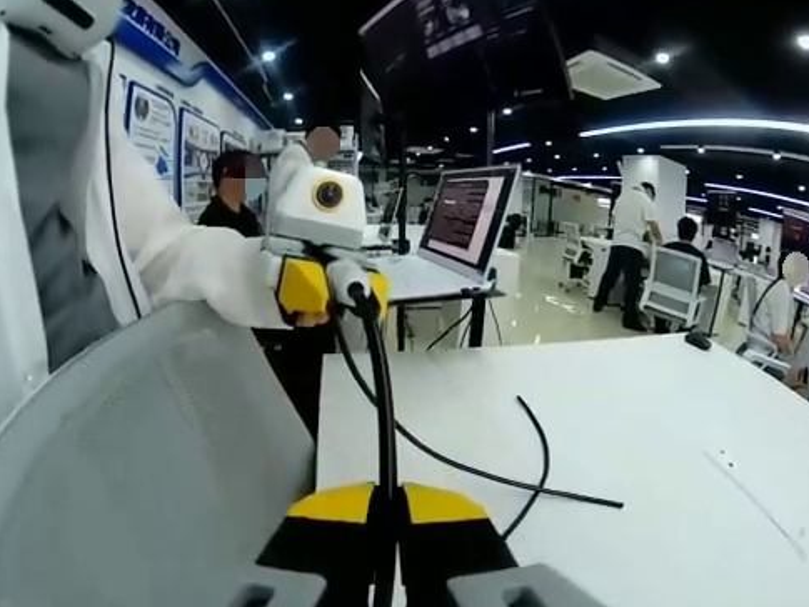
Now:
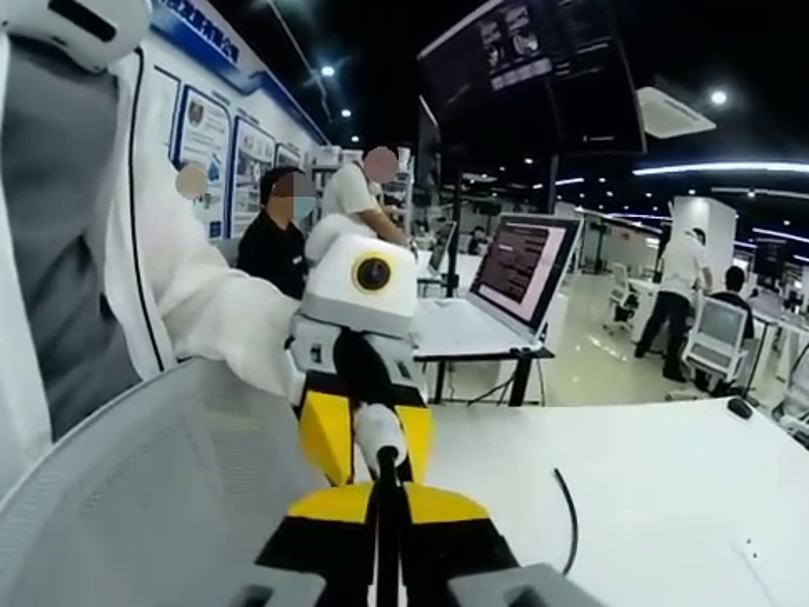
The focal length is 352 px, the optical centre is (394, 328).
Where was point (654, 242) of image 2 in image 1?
[606, 202]
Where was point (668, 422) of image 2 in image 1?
[627, 355]
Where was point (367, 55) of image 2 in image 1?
[305, 42]
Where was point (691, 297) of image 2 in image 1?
[644, 249]
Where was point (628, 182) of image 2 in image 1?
[574, 144]
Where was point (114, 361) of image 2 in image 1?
[97, 307]
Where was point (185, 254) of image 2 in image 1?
[157, 215]
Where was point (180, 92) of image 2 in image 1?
[126, 88]
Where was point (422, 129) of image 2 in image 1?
[364, 103]
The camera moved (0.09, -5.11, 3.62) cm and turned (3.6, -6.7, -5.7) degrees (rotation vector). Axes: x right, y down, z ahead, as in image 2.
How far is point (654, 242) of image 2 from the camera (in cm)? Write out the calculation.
Same point in image 1: (606, 202)
Lens distortion: too large to triangulate
Estimated depth: about 422.3 cm
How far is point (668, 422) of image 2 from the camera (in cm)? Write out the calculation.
Same point in image 1: (627, 355)
Lens distortion: too large to triangulate
Estimated depth: about 60.9 cm
